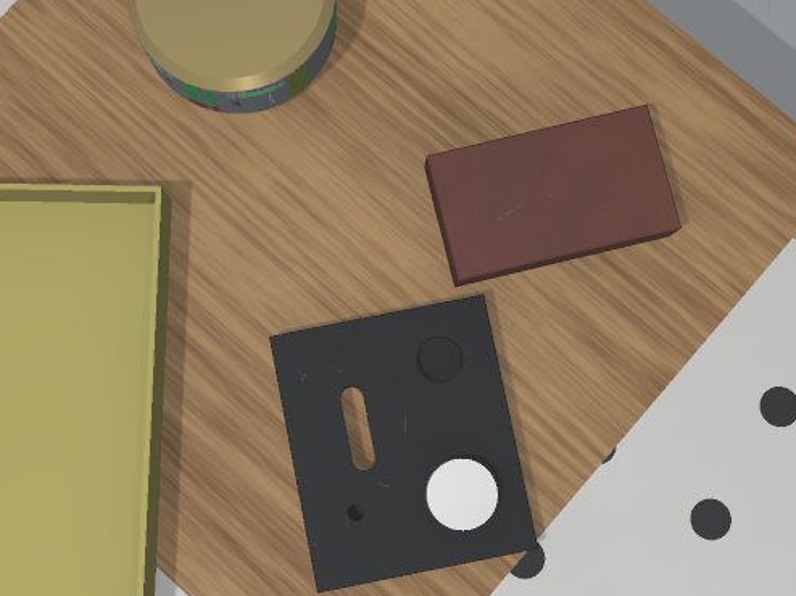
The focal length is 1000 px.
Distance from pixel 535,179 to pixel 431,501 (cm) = 13.8
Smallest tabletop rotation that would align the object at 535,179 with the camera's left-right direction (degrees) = 14
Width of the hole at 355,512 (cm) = 0.7
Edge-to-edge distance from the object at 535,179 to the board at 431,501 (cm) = 0.6
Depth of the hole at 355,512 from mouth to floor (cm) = 0.7
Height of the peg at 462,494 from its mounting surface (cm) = 0.7
